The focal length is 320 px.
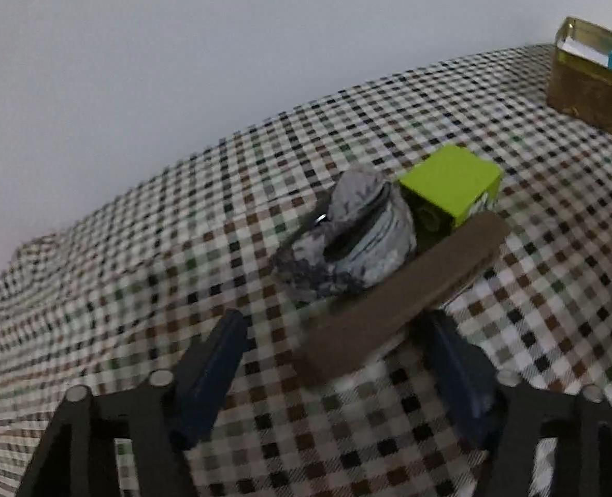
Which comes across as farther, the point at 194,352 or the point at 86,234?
the point at 86,234

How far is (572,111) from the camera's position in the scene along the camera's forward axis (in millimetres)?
145

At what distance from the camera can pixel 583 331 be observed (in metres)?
0.084

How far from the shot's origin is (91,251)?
199 mm

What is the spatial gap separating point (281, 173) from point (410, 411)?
0.145m

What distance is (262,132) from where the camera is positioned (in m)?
0.228

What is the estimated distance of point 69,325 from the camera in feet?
0.526

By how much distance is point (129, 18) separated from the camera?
16.2 cm

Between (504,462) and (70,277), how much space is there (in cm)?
26.0

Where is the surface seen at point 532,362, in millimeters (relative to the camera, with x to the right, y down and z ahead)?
(79, 42, 87)

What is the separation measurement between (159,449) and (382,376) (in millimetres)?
77

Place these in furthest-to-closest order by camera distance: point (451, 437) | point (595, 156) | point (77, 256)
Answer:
point (77, 256) → point (595, 156) → point (451, 437)

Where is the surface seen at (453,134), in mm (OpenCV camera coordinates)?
(88, -69, 169)

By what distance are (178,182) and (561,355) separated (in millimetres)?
243

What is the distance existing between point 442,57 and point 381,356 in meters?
0.286

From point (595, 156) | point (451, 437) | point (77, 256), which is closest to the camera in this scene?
point (451, 437)

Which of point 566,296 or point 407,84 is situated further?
point 407,84

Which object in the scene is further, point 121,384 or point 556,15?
point 556,15

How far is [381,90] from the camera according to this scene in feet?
0.733

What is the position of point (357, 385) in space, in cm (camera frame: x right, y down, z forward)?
(1.7, 4.8, 10.4)

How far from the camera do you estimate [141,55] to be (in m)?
0.186

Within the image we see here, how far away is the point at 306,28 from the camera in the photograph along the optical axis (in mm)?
208

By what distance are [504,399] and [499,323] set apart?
46mm
